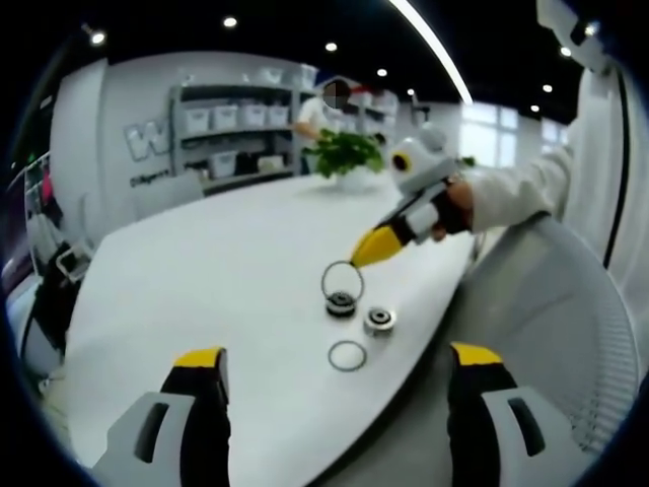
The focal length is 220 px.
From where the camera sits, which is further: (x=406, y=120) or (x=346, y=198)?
(x=406, y=120)

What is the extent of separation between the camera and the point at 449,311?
32.4 cm

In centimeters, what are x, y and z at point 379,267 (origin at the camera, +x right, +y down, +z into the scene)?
(9.0, 3.4, 40.2)

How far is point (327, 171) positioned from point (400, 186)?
0.748 metres

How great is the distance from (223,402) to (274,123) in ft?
8.496

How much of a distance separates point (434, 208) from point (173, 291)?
435 millimetres

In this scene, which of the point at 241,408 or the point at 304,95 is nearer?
the point at 241,408

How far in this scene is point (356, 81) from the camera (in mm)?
3385

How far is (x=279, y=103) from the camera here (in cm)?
241.1

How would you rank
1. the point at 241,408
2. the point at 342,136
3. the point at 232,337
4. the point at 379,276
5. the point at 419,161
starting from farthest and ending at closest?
the point at 342,136, the point at 379,276, the point at 232,337, the point at 419,161, the point at 241,408

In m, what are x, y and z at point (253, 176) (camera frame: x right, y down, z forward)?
(-0.904, -0.835, 2.247)

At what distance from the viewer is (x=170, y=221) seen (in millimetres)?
692

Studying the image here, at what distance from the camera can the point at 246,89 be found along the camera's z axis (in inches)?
71.11

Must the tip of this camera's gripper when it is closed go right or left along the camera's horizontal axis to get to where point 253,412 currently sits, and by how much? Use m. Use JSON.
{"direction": "left", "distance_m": 0.082}

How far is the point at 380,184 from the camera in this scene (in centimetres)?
120.7

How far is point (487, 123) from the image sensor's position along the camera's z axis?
10.666 ft

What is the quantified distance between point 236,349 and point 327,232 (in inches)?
14.82

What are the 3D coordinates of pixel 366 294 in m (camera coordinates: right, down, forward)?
(0.054, 0.072, 0.332)

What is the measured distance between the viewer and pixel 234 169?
7.290ft

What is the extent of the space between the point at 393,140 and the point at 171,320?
5.090 metres

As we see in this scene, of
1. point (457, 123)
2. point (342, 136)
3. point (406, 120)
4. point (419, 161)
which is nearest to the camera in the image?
point (419, 161)

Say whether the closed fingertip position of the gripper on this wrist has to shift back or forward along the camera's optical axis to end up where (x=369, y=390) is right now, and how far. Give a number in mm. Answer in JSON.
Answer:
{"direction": "forward", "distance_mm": 72}

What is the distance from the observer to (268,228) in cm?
58.6

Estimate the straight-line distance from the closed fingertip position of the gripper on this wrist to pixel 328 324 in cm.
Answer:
16.6

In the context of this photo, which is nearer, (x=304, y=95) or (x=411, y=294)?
(x=411, y=294)

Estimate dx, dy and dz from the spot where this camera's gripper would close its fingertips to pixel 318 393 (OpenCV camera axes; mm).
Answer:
(-17, 89, 70)

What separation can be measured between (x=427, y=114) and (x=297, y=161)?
63.22 inches
